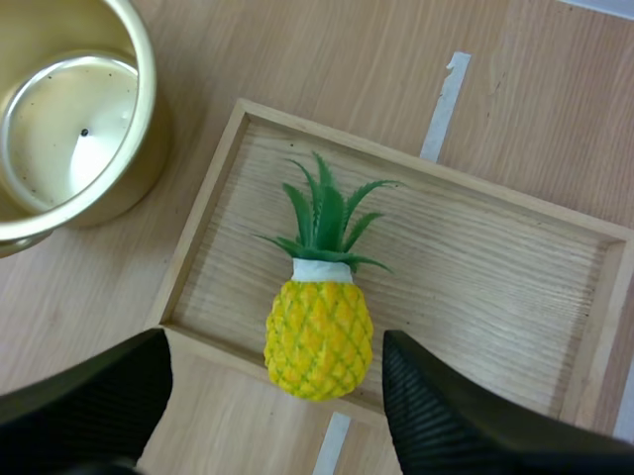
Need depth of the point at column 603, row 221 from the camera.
I'd say 227 mm.
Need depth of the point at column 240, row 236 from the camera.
I'd say 253 mm.
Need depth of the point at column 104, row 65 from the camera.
I'd say 278 mm.
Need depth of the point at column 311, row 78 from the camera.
I'd say 274 mm.
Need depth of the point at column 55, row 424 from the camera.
I'd say 67 mm.
